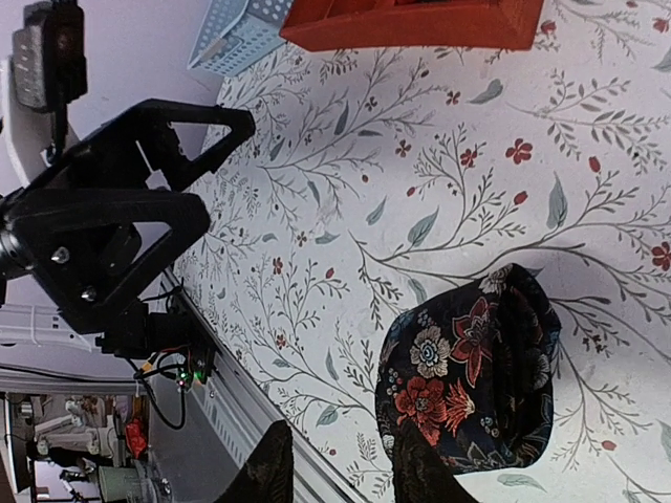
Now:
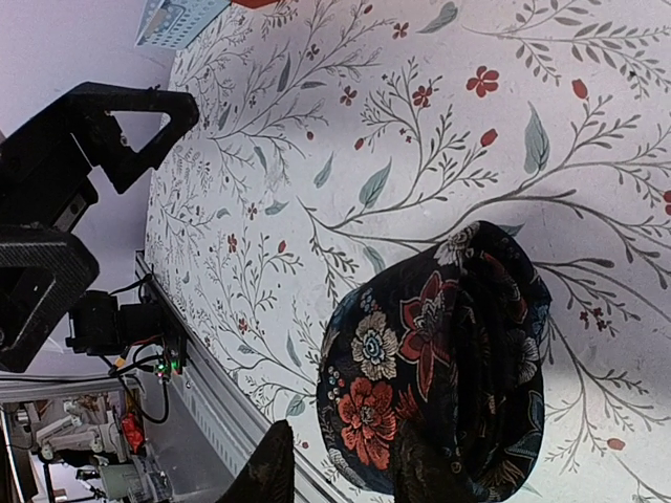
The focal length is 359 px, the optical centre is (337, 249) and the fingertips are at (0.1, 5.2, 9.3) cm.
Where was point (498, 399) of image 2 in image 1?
[518, 401]
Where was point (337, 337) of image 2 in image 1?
[396, 346]
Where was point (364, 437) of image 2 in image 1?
[418, 422]
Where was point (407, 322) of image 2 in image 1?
[458, 333]
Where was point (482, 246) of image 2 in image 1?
[512, 283]
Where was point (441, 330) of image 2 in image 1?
[487, 337]
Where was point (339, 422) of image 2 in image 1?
[395, 413]
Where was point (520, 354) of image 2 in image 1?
[536, 367]
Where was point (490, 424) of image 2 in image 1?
[511, 419]
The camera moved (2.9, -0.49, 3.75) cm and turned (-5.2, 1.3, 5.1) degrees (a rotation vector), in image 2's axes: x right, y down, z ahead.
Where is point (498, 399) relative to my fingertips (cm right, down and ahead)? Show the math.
In image 1: (518, 401)
Lens distortion: too large to triangulate
Depth by eye ≈ 10.4 cm
Right of the camera ≈ 5.4 cm
Down from the camera ≈ 5.0 cm
Offset = (right, down, depth) − fingertips = (5.4, 5.0, 10.4) − (0.1, 5.2, 9.3) = (5.3, -0.2, 1.1) cm
Between the fingers? no
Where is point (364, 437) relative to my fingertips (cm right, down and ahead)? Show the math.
In image 1: (418, 422)
Lens distortion: noticeable, but triangulation still works here
With the camera's turn undone = (418, 422) rotated by (5.2, -1.3, -5.1) degrees = (420, 376)
Parallax in y = 376 − 437 = -61 px
Pixels from centre = 376 − 249 = 127 px
Depth = (focal length × move down − pixels from centre × move ahead) ÷ parallax = (359 × (-0.49) − 127 × 3.75) ÷ (-61) = (-175.91 − 476.25) ÷ (-61) = -652.16 ÷ (-61) = 10.7 cm
Right of the camera ≈ 0.9 cm
Down from the camera ≈ 6.2 cm
Offset = (right, down, depth) − fingertips = (0.9, 6.2, 10.7) − (0.1, 5.2, 9.3) = (0.8, 1.0, 1.4) cm
Between the fingers? maybe
